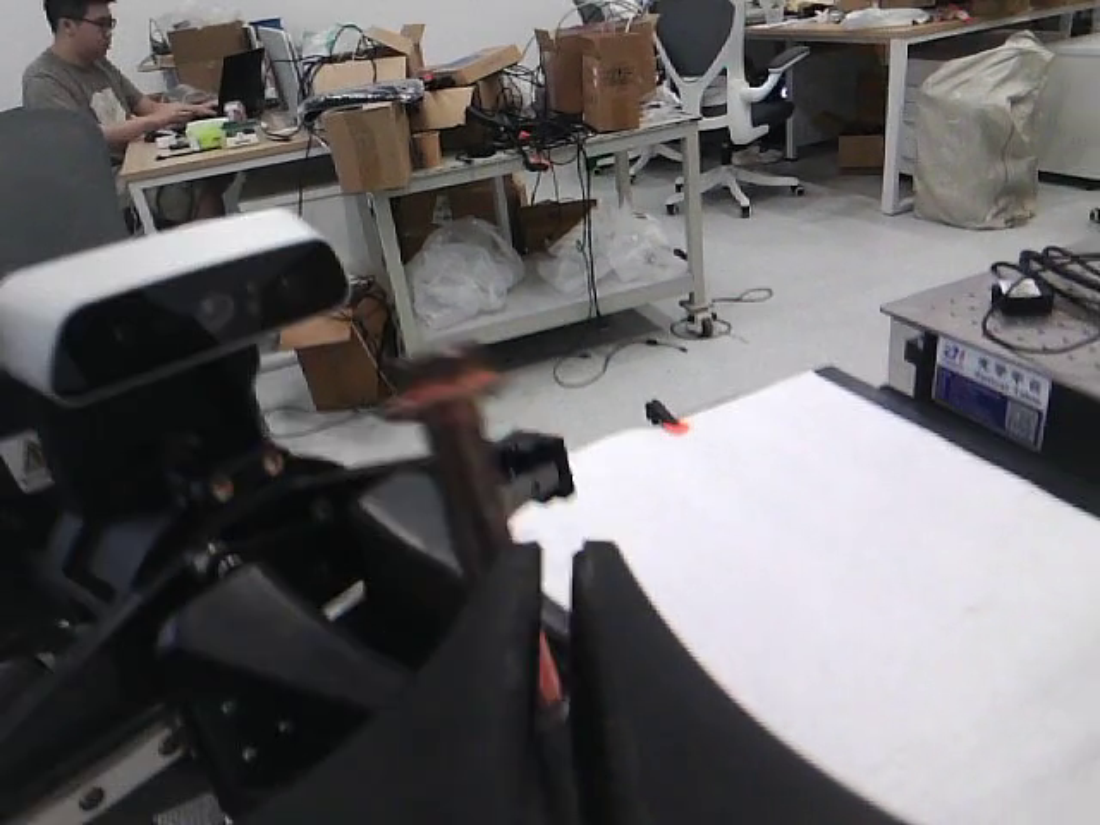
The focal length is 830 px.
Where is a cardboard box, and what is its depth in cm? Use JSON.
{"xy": [368, 138], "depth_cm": 226.8}
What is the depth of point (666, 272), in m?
3.004
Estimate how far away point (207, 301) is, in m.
0.170
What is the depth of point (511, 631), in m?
0.097
